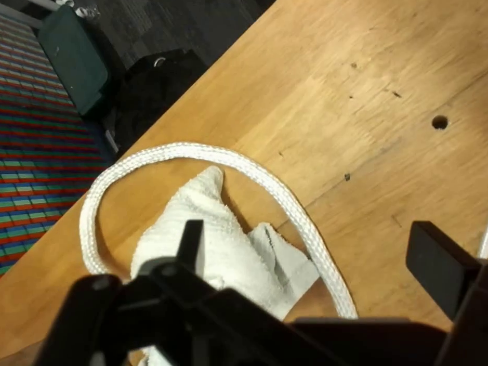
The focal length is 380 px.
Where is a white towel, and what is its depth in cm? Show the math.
Location: (255, 265)
Edges: (163, 212), (285, 316)
Apparent span = √((285 - 163)² + (316 - 212)²) = 160 px
Actual span ≈ 11.8 cm
Distance from the camera = focal length · actual span / apparent span = 380 · 11.8 / 160 = 28.0 cm
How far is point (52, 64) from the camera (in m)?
1.395
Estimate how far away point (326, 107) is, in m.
0.283
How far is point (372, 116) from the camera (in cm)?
27.0
